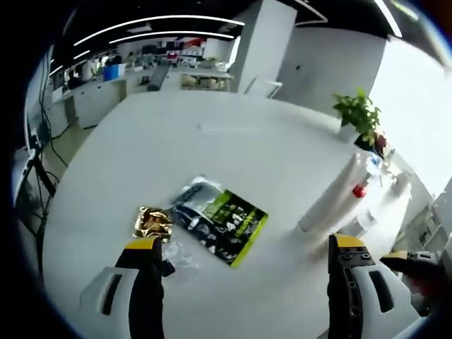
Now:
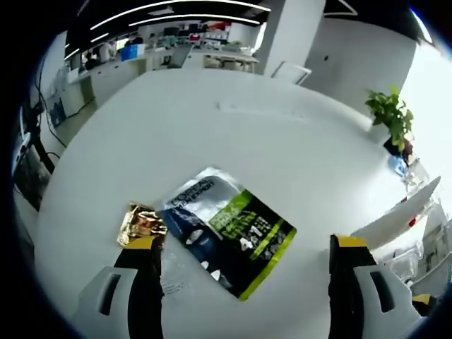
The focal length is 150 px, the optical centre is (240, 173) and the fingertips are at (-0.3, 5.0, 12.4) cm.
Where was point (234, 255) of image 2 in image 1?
[223, 234]
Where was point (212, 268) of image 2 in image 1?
[209, 244]
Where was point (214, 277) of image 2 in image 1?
[211, 251]
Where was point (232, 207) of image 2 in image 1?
[218, 202]
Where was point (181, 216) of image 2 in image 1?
[182, 211]
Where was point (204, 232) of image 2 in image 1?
[200, 220]
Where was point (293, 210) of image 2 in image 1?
[268, 201]
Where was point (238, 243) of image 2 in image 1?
[225, 225]
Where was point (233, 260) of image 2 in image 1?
[223, 237]
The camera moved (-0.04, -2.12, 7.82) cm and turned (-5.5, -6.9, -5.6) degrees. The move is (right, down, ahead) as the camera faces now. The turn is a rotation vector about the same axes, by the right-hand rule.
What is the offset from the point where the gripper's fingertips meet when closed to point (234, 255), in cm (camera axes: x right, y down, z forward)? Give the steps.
Match in image 1: (223, 234)
Lens distortion: too large to triangulate
Depth by eye ≈ 15.2 cm
Right of the camera ≈ -0.7 cm
Down from the camera ≈ 9.3 cm
From the fingertips = (right, down, depth) - fingertips = (-0.7, 9.3, 15.2) - (-0.3, 5.0, 12.4) = (-0.4, 4.3, 2.8) cm
Between the fingers? no
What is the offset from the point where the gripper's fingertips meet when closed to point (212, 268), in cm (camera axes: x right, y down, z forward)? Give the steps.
Match in image 1: (209, 244)
Lens distortion: too large to triangulate
Depth by eye ≈ 13.8 cm
Right of the camera ≈ -3.1 cm
Down from the camera ≈ 10.3 cm
From the fingertips = (right, down, depth) - fingertips = (-3.1, 10.3, 13.8) - (-0.3, 5.0, 12.4) = (-2.8, 5.3, 1.4) cm
Between the fingers? no
